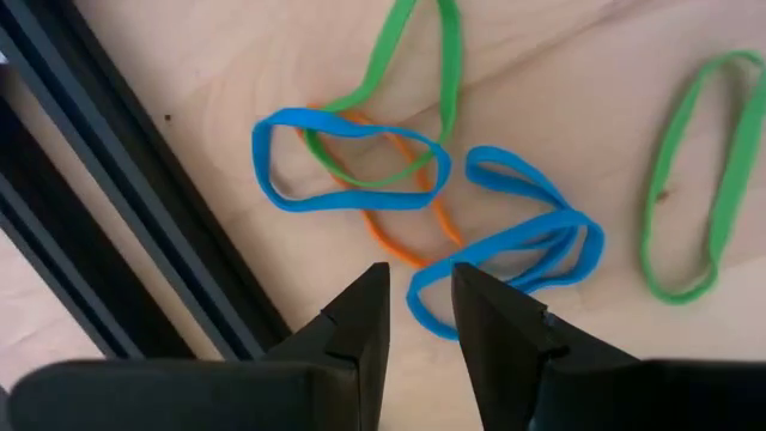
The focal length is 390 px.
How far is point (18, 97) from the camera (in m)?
0.146
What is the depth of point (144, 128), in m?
0.141
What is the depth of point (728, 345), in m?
0.131
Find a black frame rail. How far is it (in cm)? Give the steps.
Location: (52, 48)
Edge pixels: (106, 194), (170, 149)
Size in pixels = sqrt((170 - 106)**2 + (194 - 149)**2) = 78 px
True size ~ 2.7 cm
Distance from the camera = focal length * true size / size in pixels = 390 * 2.7 / 78 = 13.5 cm
